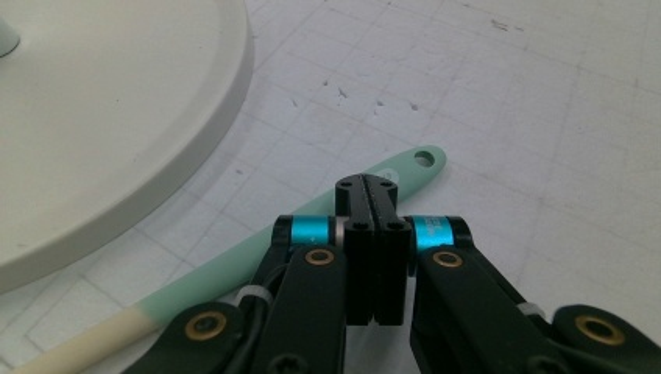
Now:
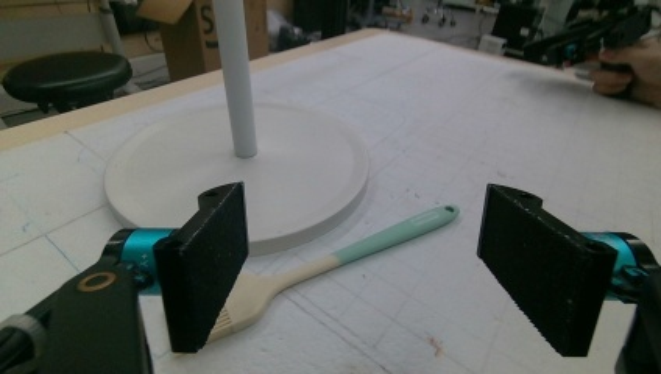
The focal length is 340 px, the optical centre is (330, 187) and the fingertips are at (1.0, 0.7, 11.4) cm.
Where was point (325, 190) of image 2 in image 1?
[146, 116]
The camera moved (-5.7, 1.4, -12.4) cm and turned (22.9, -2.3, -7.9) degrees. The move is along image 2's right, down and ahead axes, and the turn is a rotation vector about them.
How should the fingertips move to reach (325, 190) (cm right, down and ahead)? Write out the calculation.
Match in image 1: (146, 116)
Lens distortion: small
With the camera's turn undone = (146, 116) rotated by (-22.9, 2.3, 7.9) degrees = (168, 230)
Parallax in x = 168 − 325 = -157 px
Pixels from centre = 168 − 330 = -162 px
Depth = (focal length × move right − pixels from centre × move ahead) / parallax = (340 × (-5.7) − (-162) × (-12.4)) / (-157) = (-1938 − 2008.8) / (-157) = -3946.8 / (-157) = 25.1 cm
Right of the camera = (x − centre x) × depth / focal length = (325 − 330) × 25.1 / 340 = -0.4 cm
Down from the camera = (y − centre y) × depth / focal length = (190 − 187) × 25.1 / 340 = 0.2 cm
Offset = (right, down, depth) − fingertips = (-0.4, 0.2, 25.1) − (1.0, 0.7, 11.4) = (-1.4, -0.5, 13.7) cm
Between the fingers? no
